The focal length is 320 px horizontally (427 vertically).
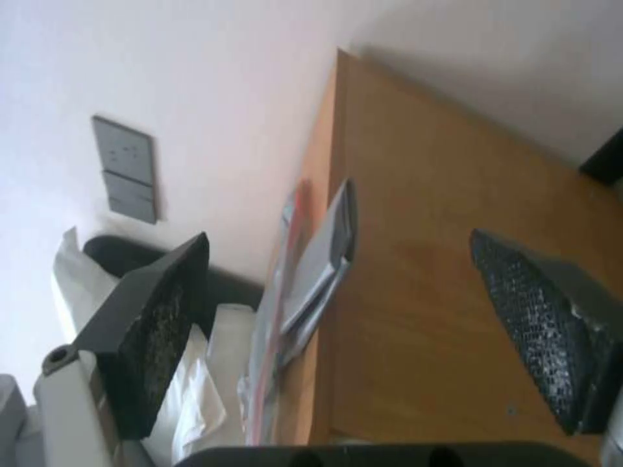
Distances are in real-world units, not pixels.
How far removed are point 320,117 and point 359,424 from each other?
0.28 metres

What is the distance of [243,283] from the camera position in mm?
739

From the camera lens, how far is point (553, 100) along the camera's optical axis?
1.332 ft

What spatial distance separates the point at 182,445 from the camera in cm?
57.5

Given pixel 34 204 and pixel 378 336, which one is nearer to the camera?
pixel 378 336

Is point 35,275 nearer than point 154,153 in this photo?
No

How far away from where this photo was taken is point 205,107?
453mm

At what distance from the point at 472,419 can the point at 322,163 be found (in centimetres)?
20.7

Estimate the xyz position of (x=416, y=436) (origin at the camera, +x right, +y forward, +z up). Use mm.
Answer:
(68, 203, -99)

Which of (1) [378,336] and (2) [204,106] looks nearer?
(1) [378,336]

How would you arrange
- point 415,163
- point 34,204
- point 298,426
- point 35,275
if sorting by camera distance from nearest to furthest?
point 298,426, point 415,163, point 34,204, point 35,275

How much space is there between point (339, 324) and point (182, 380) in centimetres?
52.4

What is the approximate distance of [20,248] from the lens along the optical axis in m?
0.73

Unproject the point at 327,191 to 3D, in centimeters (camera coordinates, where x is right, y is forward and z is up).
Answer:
(1.3, 27.2, 2.8)

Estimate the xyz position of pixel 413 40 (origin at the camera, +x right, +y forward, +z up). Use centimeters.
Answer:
(12.1, 37.3, 17.3)

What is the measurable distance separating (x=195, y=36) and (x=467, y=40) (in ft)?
1.09

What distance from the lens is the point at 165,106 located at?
45.9 centimetres

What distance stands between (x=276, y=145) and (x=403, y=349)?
0.33 meters

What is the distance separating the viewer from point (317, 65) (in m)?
0.40

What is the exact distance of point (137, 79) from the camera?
1.434 ft

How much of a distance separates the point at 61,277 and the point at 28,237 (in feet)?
0.59

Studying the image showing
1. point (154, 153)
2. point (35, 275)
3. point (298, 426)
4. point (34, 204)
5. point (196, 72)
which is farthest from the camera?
point (35, 275)

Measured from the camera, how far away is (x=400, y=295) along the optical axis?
0.25 m
